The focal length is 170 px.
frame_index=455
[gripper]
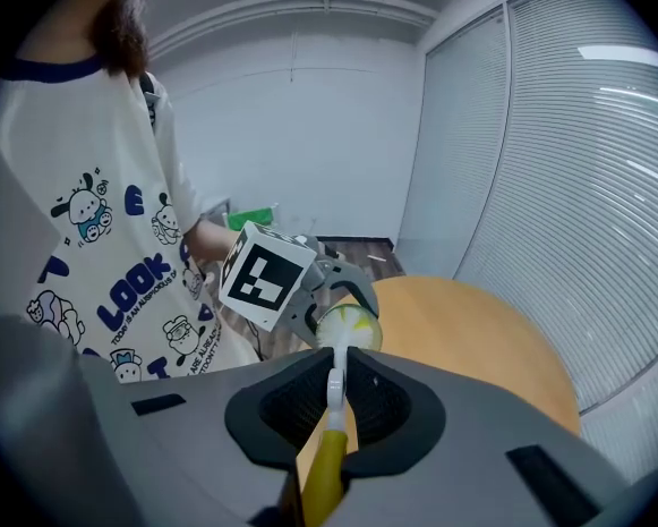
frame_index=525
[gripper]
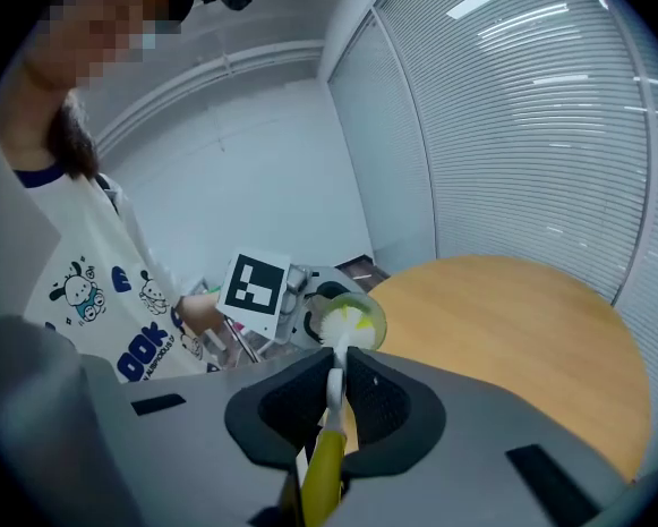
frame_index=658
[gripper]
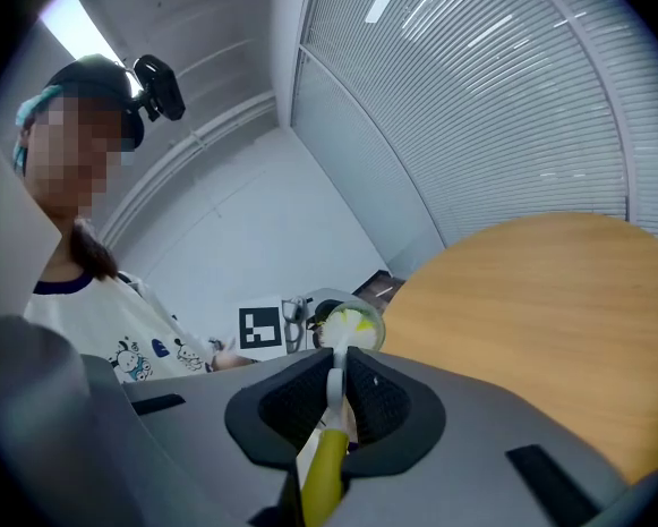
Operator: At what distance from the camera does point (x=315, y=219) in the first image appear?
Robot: Estimated at 2.08 metres.
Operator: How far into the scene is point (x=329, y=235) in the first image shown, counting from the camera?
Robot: 2.19 metres, roughly.
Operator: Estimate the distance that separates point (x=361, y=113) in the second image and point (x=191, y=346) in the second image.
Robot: I'd say 1.74 metres.
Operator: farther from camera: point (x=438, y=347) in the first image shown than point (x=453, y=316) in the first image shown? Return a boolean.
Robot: false
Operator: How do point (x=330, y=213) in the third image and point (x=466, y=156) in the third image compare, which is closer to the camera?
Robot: I'd say point (x=466, y=156) in the third image.
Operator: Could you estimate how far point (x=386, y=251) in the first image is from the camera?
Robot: 2.16 metres.
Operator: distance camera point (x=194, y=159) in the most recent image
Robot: It's about 1.68 metres away.
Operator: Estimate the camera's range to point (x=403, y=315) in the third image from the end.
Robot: 0.50 metres from the camera.
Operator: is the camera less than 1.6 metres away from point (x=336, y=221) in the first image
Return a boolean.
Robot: false
